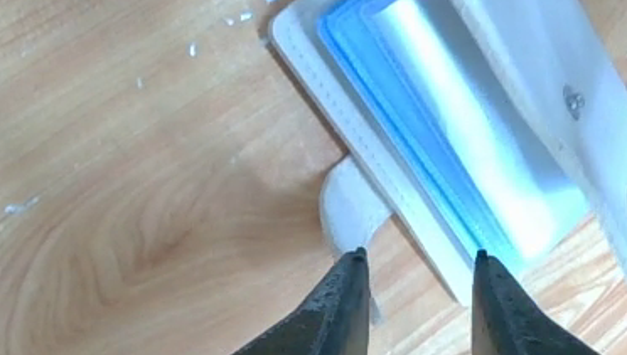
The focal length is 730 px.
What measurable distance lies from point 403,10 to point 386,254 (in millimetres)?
69

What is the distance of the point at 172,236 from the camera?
18.7 cm

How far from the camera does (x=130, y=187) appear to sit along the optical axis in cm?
18.2

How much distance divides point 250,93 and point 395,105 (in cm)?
4.0

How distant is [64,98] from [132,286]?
4.7 cm

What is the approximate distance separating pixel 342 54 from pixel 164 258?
0.07 m

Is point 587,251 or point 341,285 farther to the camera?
point 587,251

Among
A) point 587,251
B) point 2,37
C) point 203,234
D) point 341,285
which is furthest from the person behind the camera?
point 587,251

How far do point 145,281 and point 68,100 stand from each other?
47 millimetres

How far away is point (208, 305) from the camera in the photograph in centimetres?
19.3

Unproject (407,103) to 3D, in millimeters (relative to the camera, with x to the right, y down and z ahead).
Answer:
(26, -21, 203)

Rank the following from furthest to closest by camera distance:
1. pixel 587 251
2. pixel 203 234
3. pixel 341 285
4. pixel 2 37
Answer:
pixel 587 251 → pixel 203 234 → pixel 2 37 → pixel 341 285

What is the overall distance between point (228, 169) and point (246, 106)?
0.054 feet

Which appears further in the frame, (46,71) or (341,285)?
(46,71)

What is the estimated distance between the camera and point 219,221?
0.626 ft

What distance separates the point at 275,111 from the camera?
0.19 metres

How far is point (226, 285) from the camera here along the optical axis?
0.19 m

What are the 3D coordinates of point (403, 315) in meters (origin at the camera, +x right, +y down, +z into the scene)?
(0.027, 0.041, 0.213)

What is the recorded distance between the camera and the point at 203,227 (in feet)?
0.62

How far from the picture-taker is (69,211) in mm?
178

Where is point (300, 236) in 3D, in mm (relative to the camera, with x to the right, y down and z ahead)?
(-3, 16, 199)

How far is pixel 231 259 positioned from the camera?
0.19 meters

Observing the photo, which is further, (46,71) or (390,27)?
(390,27)
